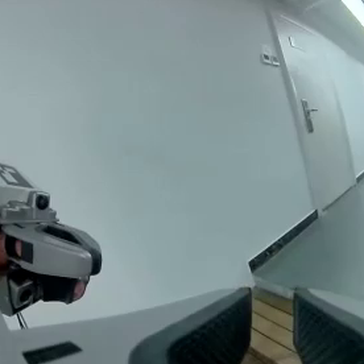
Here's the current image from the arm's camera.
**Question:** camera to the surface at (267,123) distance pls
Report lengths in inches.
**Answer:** 54.1 in

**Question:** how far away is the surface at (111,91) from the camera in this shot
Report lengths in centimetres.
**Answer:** 101.1 cm

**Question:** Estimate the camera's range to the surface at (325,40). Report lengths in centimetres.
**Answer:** 193.2 cm

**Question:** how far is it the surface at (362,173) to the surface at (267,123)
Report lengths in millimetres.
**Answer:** 2029 mm

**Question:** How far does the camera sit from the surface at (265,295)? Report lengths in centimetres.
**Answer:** 105.5 cm

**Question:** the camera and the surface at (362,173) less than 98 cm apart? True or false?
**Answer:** false

